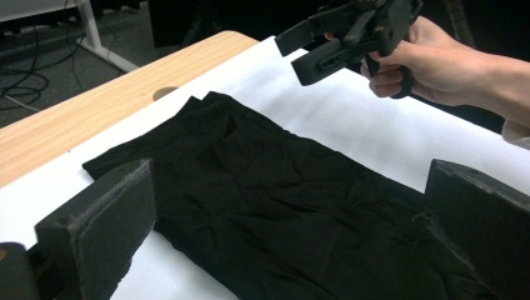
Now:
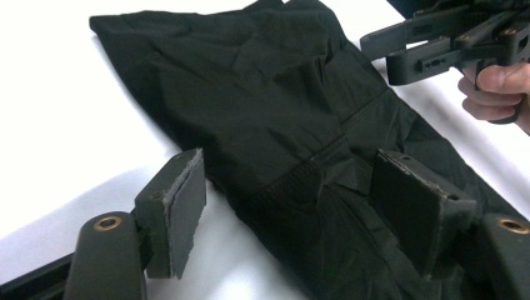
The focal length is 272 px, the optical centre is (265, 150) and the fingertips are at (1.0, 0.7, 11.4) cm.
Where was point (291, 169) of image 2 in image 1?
[195, 214]
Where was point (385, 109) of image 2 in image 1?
[278, 149]
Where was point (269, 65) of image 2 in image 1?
[192, 149]
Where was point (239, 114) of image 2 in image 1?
[171, 190]
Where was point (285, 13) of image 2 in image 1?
[199, 110]
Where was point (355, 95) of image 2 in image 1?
[252, 149]
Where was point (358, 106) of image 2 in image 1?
[254, 156]
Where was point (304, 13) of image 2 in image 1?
[211, 106]
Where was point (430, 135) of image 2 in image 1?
[323, 154]
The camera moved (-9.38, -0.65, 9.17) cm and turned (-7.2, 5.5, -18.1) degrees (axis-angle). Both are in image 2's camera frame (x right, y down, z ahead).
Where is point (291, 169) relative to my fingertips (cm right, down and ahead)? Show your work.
In image 1: (195, 214)
Lens distortion: small
Corrected for the turn = (195, 214) rotated by (7.2, -5.5, 18.1) degrees = (157, 152)
Parallax in x = 157 − 291 = -134 px
Pixels from centre = 157 − 265 = -108 px
Depth = (focal length × move right − pixels from centre × move ahead) ÷ parallax = (272 × (-9.38) − (-108) × 9.17) ÷ (-134) = (-2551.36 − (-990.36)) ÷ (-134) = -1561 ÷ (-134) = 11.6 cm
Right of the camera = (x − centre x) × depth ÷ focal length = (291 − 265) × 11.6 ÷ 272 = 1.1 cm
Down from the camera = (y − centre y) × depth ÷ focal length = (169 − 150) × 11.6 ÷ 272 = 0.8 cm
From the fingertips = (right, down, depth) − fingertips = (1.1, 0.8, 11.6) − (1.0, 0.7, 11.4) = (0.1, 0.1, 0.2) cm
Would the fingertips close on that exact spot? yes
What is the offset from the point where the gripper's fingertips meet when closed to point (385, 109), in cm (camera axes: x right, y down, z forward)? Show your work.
In image 1: (278, 149)
Lens distortion: small
Corrected for the turn = (278, 149) rotated by (7.2, -5.5, 18.1) degrees = (257, 115)
Parallax in x = 257 − 385 = -128 px
Pixels from centre = 257 − 265 = -8 px
Depth = (focal length × move right − pixels from centre × move ahead) ÷ parallax = (272 × (-9.38) − (-8) × 9.17) ÷ (-128) = (-2551.36 − (-73.36)) ÷ (-128) = -2478 ÷ (-128) = 19.4 cm
Right of the camera = (x − centre x) × depth ÷ focal length = (385 − 265) × 19.4 ÷ 272 = 8.6 cm
Down from the camera = (y − centre y) × depth ÷ focal length = (109 − 150) × 19.4 ÷ 272 = -2.9 cm
From the fingertips = (right, down, depth) − fingertips = (8.6, -2.9, 19.4) − (1.0, 0.7, 11.4) = (7.6, -3.6, 8.0) cm
Would the fingertips close on that exact spot? no
